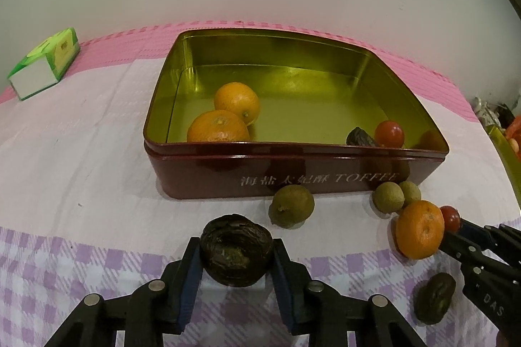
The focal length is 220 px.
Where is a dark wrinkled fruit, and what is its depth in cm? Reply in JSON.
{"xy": [234, 245], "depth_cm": 10.4}
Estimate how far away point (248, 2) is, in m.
0.295
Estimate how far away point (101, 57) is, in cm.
26.8
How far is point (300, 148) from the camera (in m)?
0.107
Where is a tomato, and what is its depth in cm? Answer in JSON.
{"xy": [390, 135], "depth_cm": 15.4}
